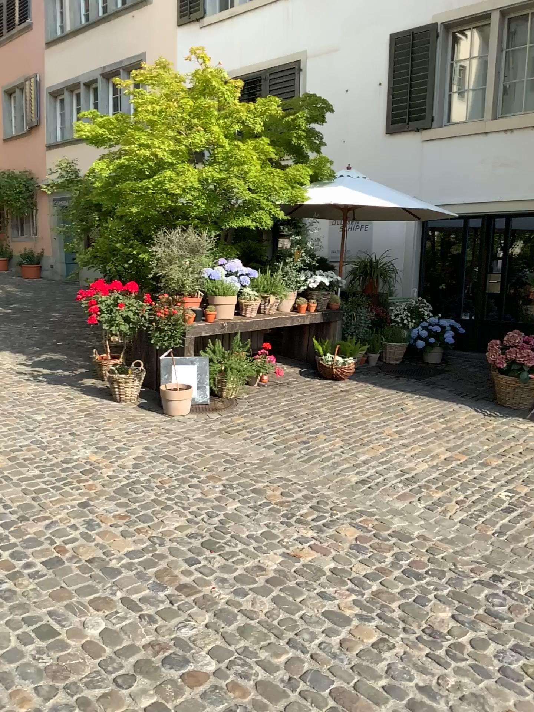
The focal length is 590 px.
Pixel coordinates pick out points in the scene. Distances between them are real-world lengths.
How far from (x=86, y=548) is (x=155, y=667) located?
3.00 ft

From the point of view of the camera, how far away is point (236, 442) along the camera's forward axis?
15.0 ft

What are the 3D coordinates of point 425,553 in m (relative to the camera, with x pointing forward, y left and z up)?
(3.02, -0.80, -1.02)

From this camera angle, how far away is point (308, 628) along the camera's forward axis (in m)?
2.35

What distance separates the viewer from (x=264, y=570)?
2758mm

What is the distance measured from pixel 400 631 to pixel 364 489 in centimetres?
147

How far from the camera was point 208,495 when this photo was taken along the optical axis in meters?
3.55

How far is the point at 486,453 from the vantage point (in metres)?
4.75

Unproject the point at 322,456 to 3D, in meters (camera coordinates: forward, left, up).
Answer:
(4.42, -0.41, -0.76)

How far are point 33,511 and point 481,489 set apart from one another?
9.18 ft

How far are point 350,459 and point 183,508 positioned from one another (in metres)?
1.53

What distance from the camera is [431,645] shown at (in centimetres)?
230

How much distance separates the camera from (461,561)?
2.97 m

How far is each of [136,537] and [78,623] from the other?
0.70 meters

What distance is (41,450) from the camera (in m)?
4.09

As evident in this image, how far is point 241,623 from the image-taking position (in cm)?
236

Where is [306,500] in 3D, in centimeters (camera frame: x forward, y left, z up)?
(358, -23, -89)
